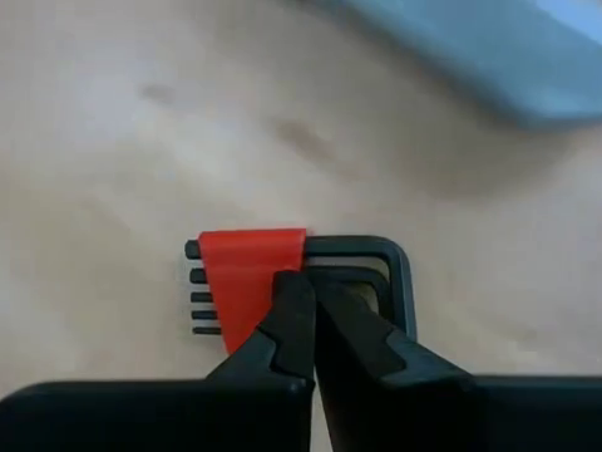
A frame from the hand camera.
How far away does the spot at pixel 142,288 sit from the point where this was shot (millimeters)? Use a full sentence.
The distance between the camera and the spot at pixel 142,288 comes out to 115 millimetres.

What's the z-distance of the spot at pixel 262,97 from the camera (millimeters)? Use a full sentence.
Seen from the camera, the spot at pixel 262,97 lies at a depth of 106 millimetres.

what depth is the spot at pixel 167,261 at
I need it in millimeters. Use a full sentence.
In this image, the depth of the spot at pixel 167,261 is roughly 113 millimetres.

If I'm looking through this camera, how far away is the spot at pixel 171,300 (millimeters)? Use a full sentence.
The spot at pixel 171,300 is at a depth of 113 millimetres.

camera to the spot at pixel 144,368 distance pls
I need it in millimeters. Use a full sentence.
Relative to the camera, the spot at pixel 144,368 sits at a depth of 116 millimetres.

